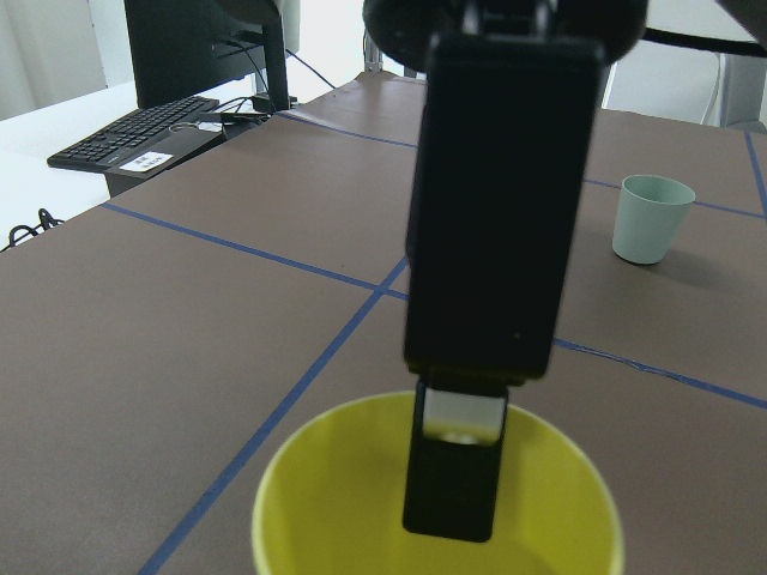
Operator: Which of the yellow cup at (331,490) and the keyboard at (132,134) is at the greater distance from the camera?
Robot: the keyboard
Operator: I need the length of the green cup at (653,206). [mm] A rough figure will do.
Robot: 104 mm
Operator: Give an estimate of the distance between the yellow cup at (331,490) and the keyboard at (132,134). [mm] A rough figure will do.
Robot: 1119 mm
